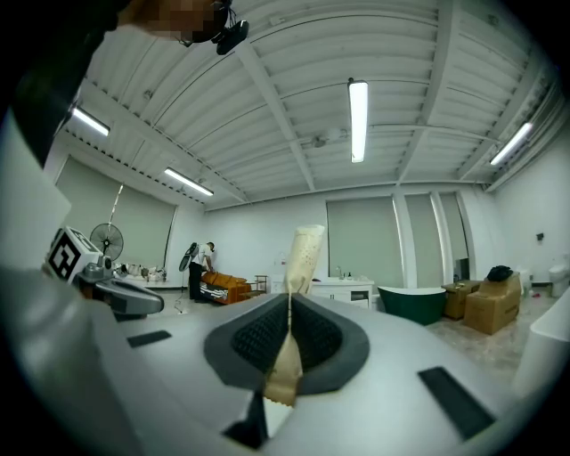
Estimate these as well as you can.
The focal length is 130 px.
Am I right that the spot at pixel (300, 138) is closer to the camera than the spot at pixel (402, 260), or not? Answer yes or no. Answer: yes
Give me the direct distance from the spot at pixel (177, 278) to the spot at pixel (300, 138). Measure in m. Answer: 4.91
Let me check the distance from the spot at pixel (353, 258) to the spot at pixel (286, 235). Measure in m. Answer: 1.63
